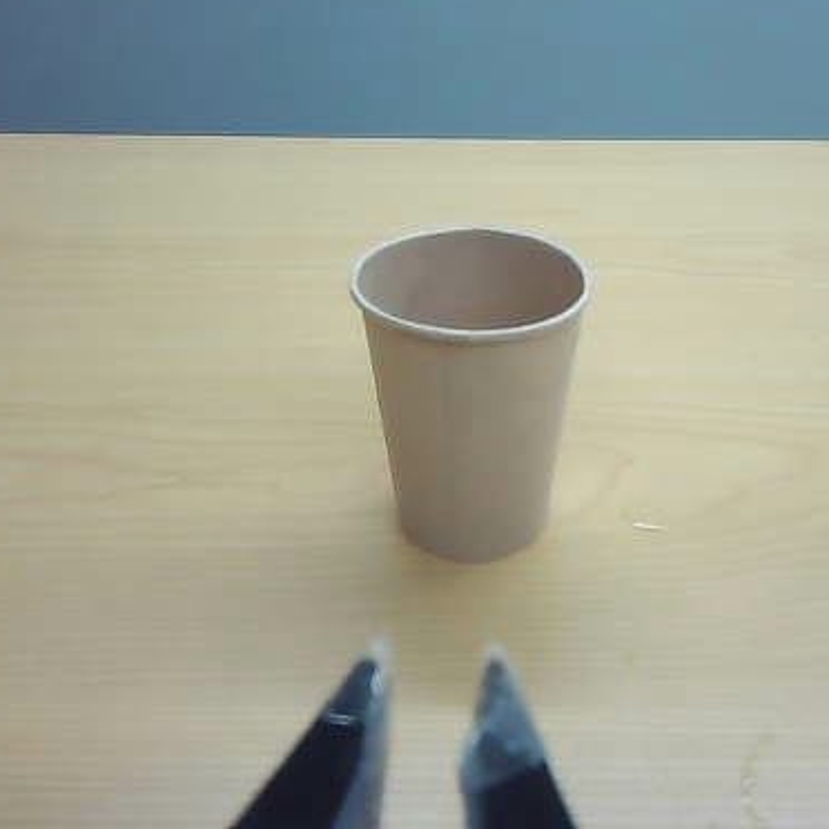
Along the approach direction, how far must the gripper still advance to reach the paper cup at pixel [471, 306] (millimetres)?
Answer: 238 mm
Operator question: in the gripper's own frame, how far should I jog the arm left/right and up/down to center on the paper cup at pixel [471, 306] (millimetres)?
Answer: left: 12 mm, down: 92 mm
